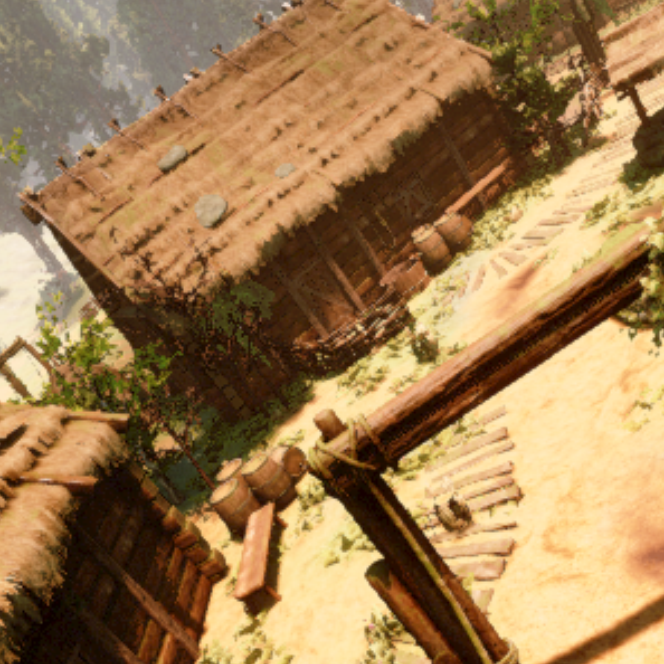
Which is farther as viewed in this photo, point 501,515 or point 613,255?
point 501,515

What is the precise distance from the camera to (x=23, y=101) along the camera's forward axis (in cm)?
8332

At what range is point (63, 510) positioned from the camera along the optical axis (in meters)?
9.50

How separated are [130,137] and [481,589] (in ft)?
57.6

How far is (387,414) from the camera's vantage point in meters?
5.28

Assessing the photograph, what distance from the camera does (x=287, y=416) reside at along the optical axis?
17556 millimetres

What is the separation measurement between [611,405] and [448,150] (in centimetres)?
1321

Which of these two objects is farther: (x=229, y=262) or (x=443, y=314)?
(x=229, y=262)

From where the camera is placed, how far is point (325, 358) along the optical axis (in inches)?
692

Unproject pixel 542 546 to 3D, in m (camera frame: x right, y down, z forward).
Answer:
(2.62, 2.70, 8.69)

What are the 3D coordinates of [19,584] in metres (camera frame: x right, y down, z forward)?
(-3.69, 2.98, 8.00)

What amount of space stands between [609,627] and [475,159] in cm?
1747

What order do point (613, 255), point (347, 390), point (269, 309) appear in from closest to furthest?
point (613, 255) → point (347, 390) → point (269, 309)

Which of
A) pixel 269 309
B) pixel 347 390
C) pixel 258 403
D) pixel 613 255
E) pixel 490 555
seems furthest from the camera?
pixel 269 309

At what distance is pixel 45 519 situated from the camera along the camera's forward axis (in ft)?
29.9

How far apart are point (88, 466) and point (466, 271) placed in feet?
37.6

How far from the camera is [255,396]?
59.2 feet

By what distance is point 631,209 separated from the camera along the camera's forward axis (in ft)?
50.7

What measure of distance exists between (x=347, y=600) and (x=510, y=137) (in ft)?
50.5

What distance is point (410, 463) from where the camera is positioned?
1192cm

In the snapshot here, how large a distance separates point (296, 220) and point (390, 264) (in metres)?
3.25

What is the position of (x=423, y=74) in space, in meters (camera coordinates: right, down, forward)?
(2.59, -7.15, 21.80)

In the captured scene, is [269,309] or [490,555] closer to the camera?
[490,555]
